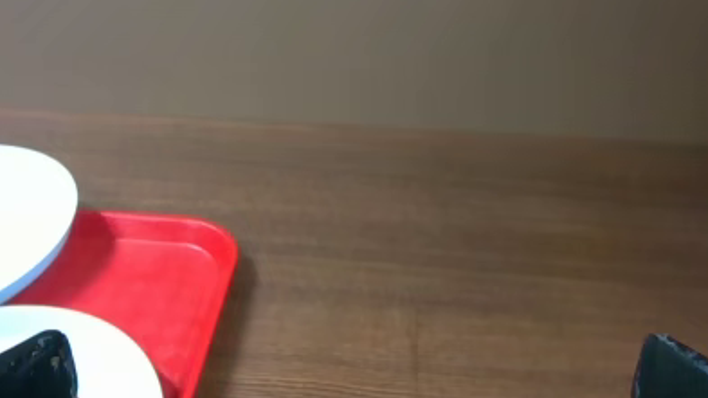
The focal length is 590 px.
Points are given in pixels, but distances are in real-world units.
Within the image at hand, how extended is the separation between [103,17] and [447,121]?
367mm

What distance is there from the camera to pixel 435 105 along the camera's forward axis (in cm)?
61.4

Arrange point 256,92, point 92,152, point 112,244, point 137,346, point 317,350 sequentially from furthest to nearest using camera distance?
point 256,92 → point 92,152 → point 112,244 → point 317,350 → point 137,346

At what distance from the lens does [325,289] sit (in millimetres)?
393

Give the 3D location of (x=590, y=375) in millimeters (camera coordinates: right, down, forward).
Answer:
(135, 100, 343)

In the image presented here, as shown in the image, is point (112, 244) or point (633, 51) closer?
point (112, 244)

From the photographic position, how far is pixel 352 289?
0.40m

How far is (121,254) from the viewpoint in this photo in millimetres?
404

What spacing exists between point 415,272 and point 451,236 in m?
0.06

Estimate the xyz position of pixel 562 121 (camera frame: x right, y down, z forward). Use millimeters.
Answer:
(224, -84, 622)

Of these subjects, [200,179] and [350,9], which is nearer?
[200,179]

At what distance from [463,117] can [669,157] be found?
21.5 cm

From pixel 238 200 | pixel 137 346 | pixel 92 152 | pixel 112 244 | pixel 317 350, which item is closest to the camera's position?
pixel 137 346

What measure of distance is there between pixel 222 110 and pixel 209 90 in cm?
2.5

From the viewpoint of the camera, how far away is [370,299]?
0.39 meters

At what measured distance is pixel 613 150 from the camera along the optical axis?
605 millimetres

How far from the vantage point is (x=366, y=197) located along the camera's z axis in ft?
1.63

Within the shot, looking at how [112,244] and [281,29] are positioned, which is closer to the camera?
[112,244]

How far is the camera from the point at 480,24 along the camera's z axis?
56.8 cm

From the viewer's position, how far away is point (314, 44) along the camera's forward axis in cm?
57.9

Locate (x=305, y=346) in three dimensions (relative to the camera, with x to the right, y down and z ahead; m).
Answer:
(-0.028, 0.085, 0.348)

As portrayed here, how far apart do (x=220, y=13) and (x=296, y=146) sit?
0.15 m

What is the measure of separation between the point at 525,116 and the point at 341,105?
0.20 metres
